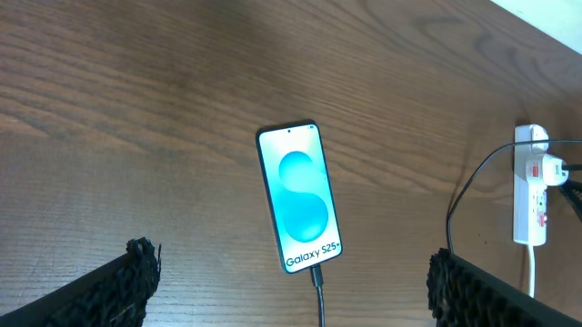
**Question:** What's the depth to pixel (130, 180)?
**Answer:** ~26.5 centimetres.

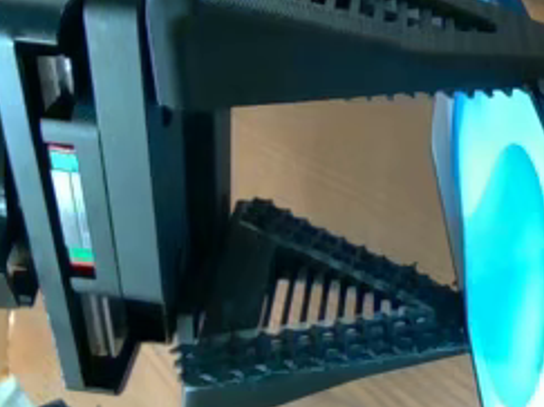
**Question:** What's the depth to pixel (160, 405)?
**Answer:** ~56.9 centimetres.

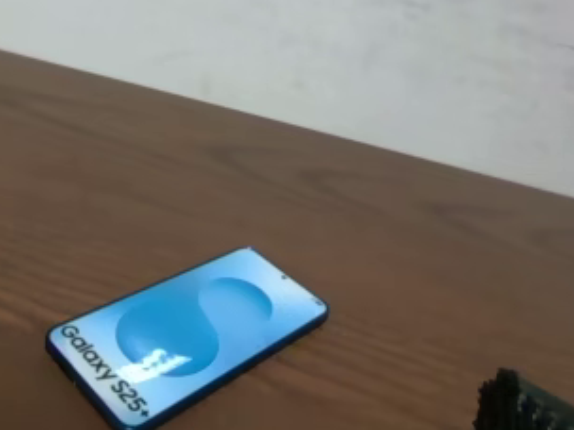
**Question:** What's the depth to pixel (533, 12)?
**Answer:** ~56.7 centimetres.

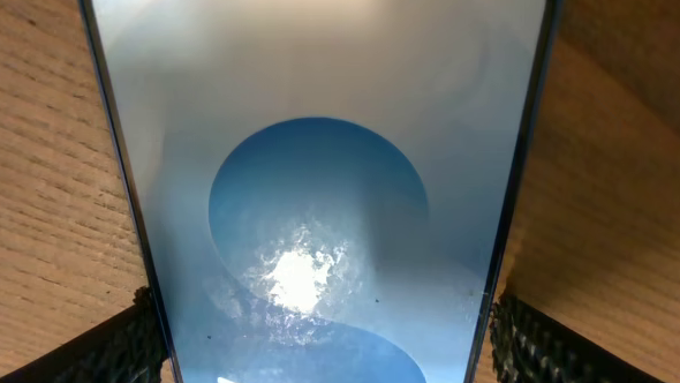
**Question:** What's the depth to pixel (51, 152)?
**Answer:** ~7.7 centimetres.

